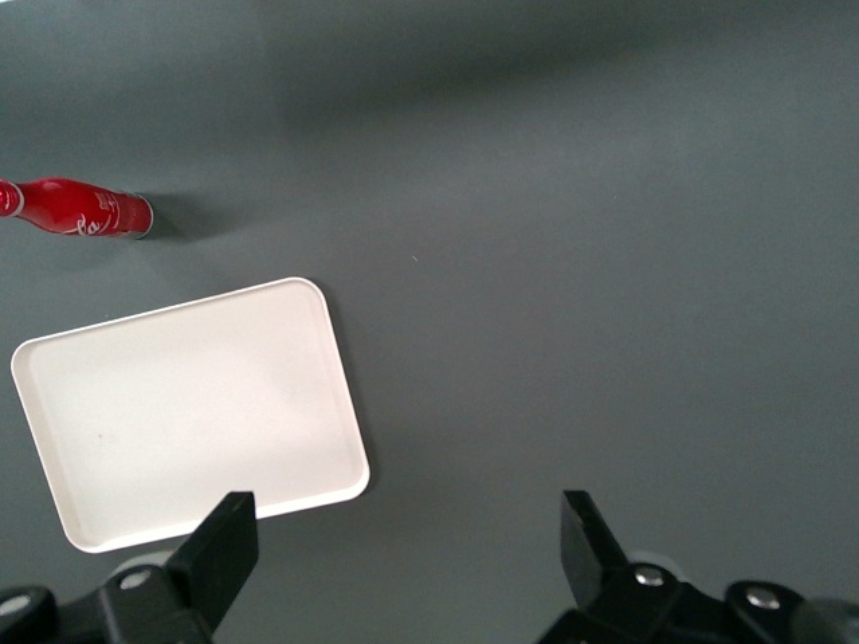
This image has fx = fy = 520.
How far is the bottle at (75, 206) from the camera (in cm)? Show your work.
Real size ≈ 5.0 cm
Opposite edges: (73, 235), (78, 182)
Apparent size = sqrt((78 - 73)^2 + (235 - 182)^2) = 53 px
Depth = focal length * real size / apparent size = 520 * 5.0 / 53 = 49.1 cm
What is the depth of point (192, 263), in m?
0.59
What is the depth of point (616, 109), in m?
0.56
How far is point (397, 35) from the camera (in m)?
0.56
